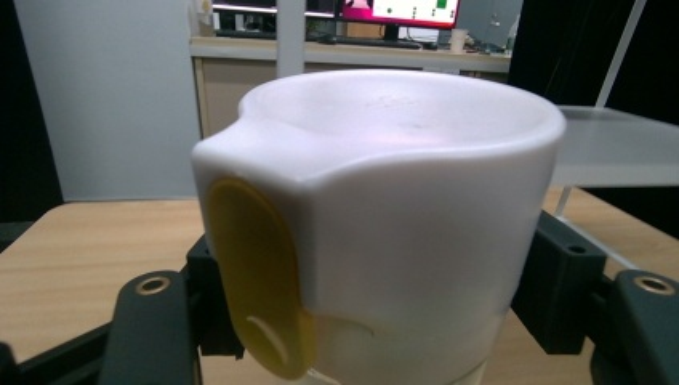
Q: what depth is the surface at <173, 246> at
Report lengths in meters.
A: 0.33
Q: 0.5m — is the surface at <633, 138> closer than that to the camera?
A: yep
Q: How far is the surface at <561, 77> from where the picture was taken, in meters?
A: 1.31
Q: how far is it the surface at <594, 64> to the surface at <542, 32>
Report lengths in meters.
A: 0.23
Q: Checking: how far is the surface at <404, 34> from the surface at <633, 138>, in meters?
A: 1.50
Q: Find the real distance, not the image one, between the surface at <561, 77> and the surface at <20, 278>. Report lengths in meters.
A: 1.59
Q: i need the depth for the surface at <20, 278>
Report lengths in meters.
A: 0.28
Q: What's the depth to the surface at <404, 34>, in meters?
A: 1.61
